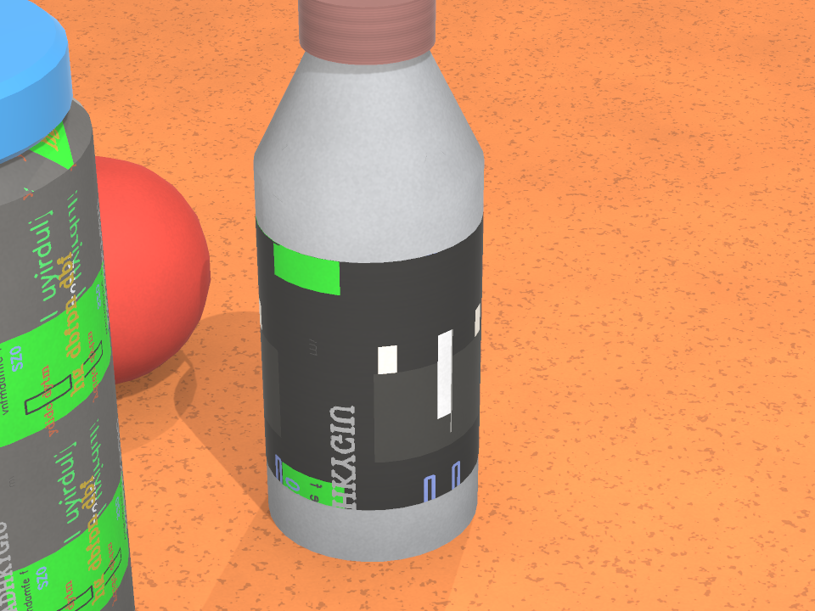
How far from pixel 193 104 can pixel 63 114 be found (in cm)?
34.7

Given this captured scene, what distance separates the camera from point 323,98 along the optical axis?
411mm

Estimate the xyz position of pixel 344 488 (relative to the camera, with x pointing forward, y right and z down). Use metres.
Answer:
(0.446, -0.015, 0.043)

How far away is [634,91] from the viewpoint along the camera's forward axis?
71.0 cm

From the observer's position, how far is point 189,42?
29.73 inches

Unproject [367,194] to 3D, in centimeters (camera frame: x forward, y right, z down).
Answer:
(41.0, -0.9, -2.4)

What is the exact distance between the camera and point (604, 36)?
760 millimetres

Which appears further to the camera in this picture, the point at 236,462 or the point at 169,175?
the point at 169,175

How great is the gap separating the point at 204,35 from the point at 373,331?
363mm

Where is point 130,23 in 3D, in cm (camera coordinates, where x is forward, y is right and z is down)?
(77.4, -11.2, -11.4)

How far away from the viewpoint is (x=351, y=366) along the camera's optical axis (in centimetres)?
42.9

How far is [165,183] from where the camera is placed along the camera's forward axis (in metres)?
0.52

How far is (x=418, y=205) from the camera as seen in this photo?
0.41 meters

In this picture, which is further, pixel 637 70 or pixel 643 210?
pixel 637 70

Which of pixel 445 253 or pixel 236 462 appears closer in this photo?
pixel 445 253

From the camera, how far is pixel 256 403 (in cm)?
51.8

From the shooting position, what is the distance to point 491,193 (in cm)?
63.4

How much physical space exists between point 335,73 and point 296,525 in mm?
115

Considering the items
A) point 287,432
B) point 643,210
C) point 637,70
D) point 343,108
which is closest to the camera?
point 343,108

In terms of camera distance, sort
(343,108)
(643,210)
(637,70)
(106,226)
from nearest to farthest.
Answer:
1. (343,108)
2. (106,226)
3. (643,210)
4. (637,70)

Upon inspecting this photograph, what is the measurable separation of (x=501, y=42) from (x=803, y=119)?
130 millimetres

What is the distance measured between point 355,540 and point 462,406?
41 millimetres

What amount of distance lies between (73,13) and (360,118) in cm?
40.4
